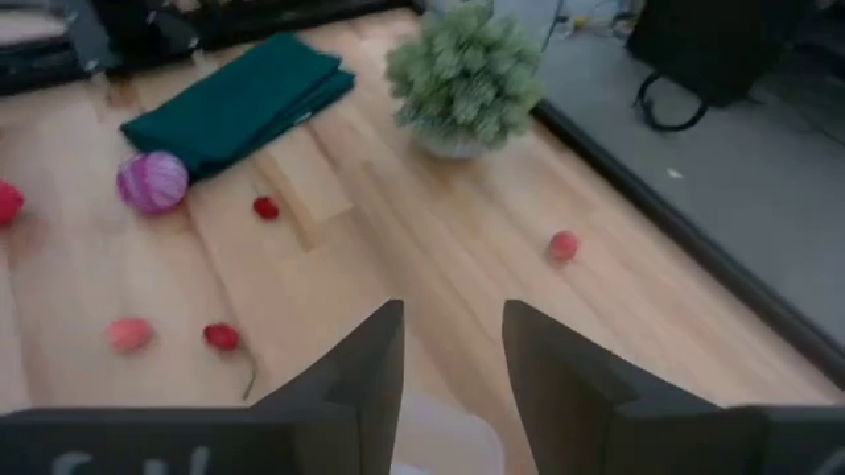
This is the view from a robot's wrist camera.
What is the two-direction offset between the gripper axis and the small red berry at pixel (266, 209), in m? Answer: left 0.152 meters, down 0.055 meters
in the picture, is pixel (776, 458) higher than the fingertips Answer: no
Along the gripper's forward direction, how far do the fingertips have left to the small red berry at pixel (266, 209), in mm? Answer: 282 millimeters
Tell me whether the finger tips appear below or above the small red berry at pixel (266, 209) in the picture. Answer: below
